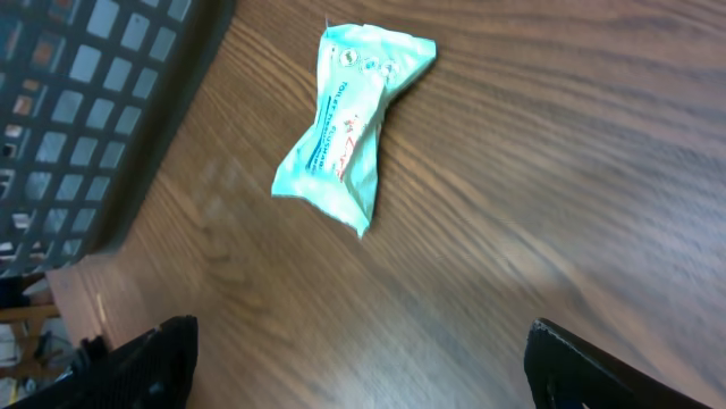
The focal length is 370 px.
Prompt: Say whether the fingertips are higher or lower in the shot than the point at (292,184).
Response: lower

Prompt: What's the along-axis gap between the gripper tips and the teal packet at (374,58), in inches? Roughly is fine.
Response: 7 in

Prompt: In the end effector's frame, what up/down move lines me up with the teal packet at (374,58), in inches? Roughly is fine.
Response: 2 in up

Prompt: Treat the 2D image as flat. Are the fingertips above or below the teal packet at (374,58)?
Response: below

